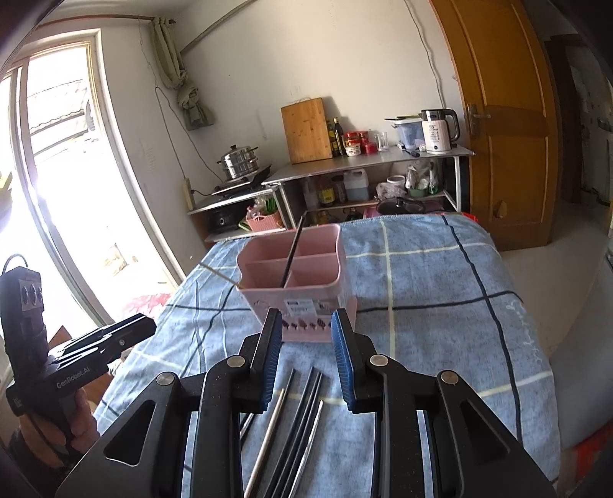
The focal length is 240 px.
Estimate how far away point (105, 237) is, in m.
2.667
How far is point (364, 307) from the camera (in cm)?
37.0
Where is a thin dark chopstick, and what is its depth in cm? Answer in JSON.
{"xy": [282, 286], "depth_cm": 29.7}
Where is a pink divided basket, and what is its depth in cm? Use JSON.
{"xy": [318, 287], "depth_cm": 27.9}
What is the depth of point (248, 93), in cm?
142.1
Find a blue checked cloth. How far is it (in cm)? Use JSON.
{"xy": [439, 303], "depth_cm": 32.1}
